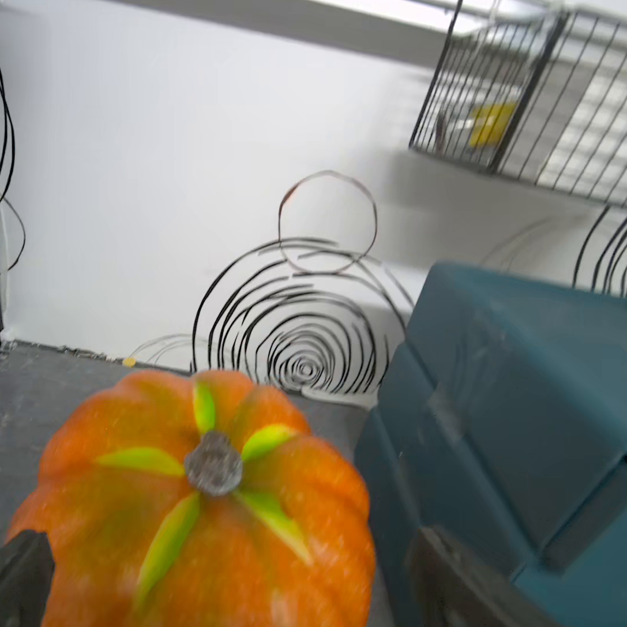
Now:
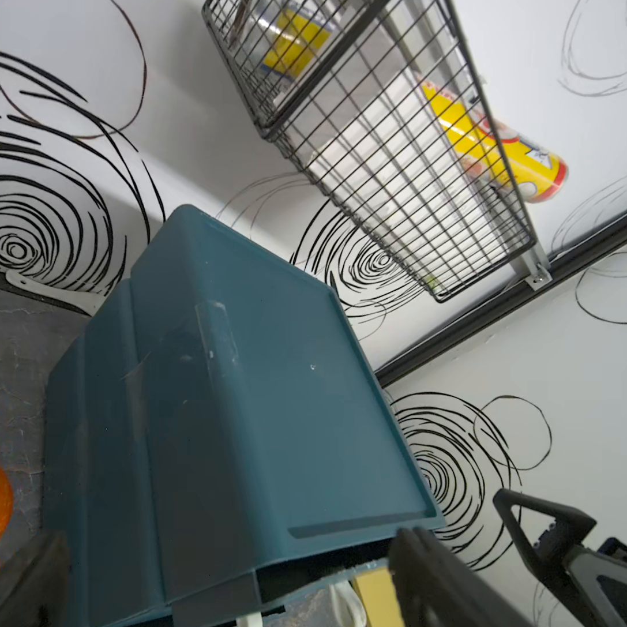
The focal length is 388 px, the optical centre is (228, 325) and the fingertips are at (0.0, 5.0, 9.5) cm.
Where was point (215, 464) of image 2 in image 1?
[542, 406]
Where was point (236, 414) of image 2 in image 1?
[547, 363]
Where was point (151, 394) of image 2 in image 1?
[457, 403]
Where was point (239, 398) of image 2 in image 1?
[545, 353]
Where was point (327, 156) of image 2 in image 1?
[552, 166]
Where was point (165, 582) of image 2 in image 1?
[527, 530]
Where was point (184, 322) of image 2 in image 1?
[467, 328]
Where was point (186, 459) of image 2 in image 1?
[511, 421]
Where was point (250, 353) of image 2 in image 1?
[542, 330]
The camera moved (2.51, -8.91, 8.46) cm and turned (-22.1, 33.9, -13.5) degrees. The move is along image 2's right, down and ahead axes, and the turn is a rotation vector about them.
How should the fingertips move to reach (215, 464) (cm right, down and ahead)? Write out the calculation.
Match in image 1: (542, 406)
Lens distortion: small
With the camera's turn undone = (542, 406) rotated by (22.1, -33.9, 13.5) degrees = (255, 282)
Disparity in y = 282 − 464 = -182 px
Pixels from centre = 282 − 325 = -43 px
Depth = (focal length × move down − pixels from centre × move ahead) ÷ disparity = (388 × (-8.91) − (-43) × 8.46) ÷ (-182) = (-3457.08 − (-363.78)) ÷ (-182) = -3093.3 ÷ (-182) = 17.0 cm
Right of the camera ≈ -0.6 cm
Down from the camera ≈ 5.7 cm
From the fingertips = (right, down, depth) − fingertips = (-0.6, 5.7, 17.0) − (0.0, 5.0, 9.5) = (-0.6, 0.7, 7.5) cm
Would closing now pinch that exact spot? no
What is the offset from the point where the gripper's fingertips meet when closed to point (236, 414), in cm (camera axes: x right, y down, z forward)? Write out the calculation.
Match in image 1: (547, 363)
Lens distortion: small
With the camera's turn undone = (547, 363) rotated by (22.1, -33.9, 13.5) degrees = (270, 251)
Disparity in y = 251 − 414 = -163 px
Pixels from centre = 251 − 325 = -74 px
Depth = (focal length × move down − pixels from centre × move ahead) ÷ disparity = (388 × (-8.91) − (-74) × 8.46) ÷ (-163) = (-3457.08 − (-626.04)) ÷ (-163) = -2831.04 ÷ (-163) = 17.4 cm
Right of the camera ≈ 0.3 cm
Down from the camera ≈ 3.8 cm
From the fingertips = (right, down, depth) − fingertips = (0.3, 3.8, 17.4) − (0.0, 5.0, 9.5) = (0.3, -1.2, 7.9) cm
Would closing now pinch that exact spot? no
